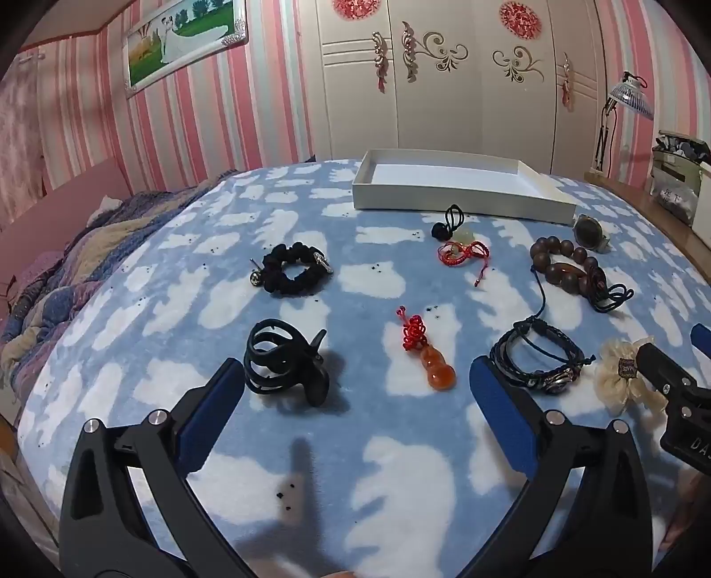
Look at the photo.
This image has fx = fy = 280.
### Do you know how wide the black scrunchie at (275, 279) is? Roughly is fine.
0.06 m

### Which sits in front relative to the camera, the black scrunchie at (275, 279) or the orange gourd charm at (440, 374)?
the orange gourd charm

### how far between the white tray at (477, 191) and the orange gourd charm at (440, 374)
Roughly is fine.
0.25 m

